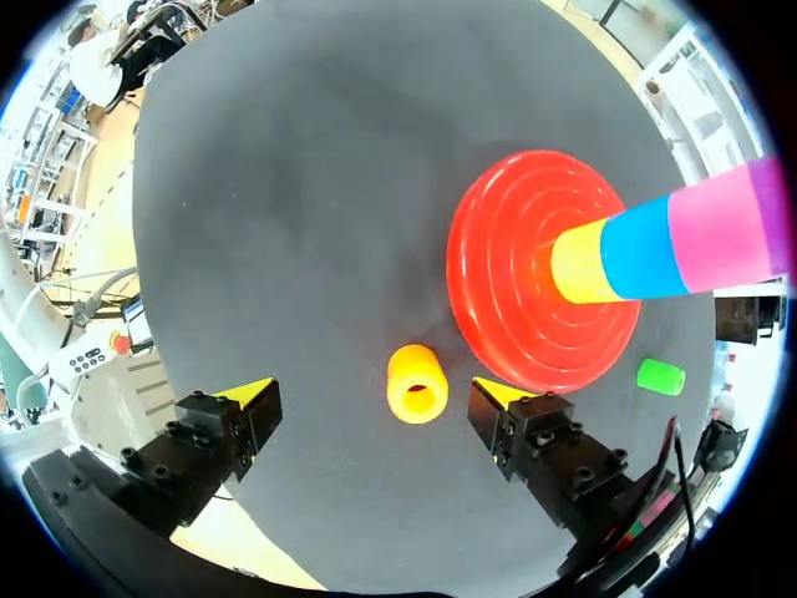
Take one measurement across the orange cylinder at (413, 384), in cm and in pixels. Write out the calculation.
Physical size ≈ 2.7 cm
Endpoints: (387, 384), (447, 384)
Apparent size = 447 − 387 = 60 px
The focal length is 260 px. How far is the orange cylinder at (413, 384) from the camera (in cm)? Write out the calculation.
Depth = focal length × physical size ÷ apparent size = 260 × 2.7 ÷ 60 = 11.7 cm
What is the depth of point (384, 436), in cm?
16.1
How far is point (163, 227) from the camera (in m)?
0.178
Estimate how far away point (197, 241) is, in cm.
17.4
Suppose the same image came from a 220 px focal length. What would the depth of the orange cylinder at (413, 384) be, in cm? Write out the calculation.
Depth = focal length × physical size ÷ apparent size = 220 × 2.7 ÷ 60 = 9.9 cm
